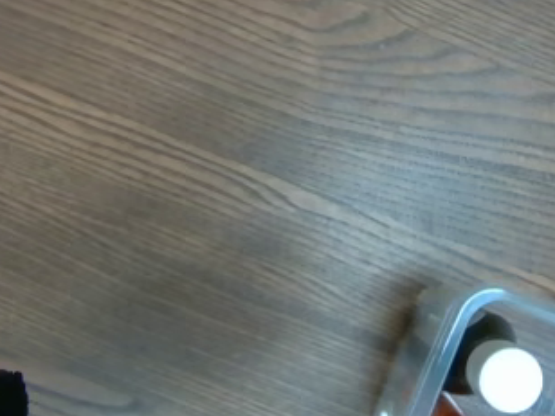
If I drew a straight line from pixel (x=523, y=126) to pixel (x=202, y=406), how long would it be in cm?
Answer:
27.3
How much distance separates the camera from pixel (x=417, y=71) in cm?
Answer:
37.4
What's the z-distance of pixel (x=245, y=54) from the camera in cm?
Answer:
37.2
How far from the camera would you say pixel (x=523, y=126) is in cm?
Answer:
37.5
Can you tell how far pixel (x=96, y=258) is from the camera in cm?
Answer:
36.9
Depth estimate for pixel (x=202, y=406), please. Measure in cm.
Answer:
37.1
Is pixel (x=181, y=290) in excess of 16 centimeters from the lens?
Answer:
Yep
